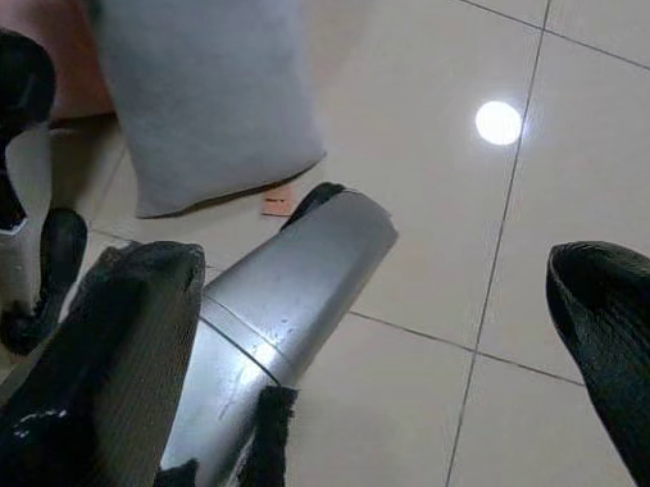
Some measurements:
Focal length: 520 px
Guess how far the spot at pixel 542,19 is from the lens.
0.869 m
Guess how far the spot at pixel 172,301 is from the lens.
0.084 m
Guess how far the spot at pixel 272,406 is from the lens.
0.209 m
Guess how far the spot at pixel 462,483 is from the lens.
0.713 m
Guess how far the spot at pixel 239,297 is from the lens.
0.234 m
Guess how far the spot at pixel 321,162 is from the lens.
0.765 m
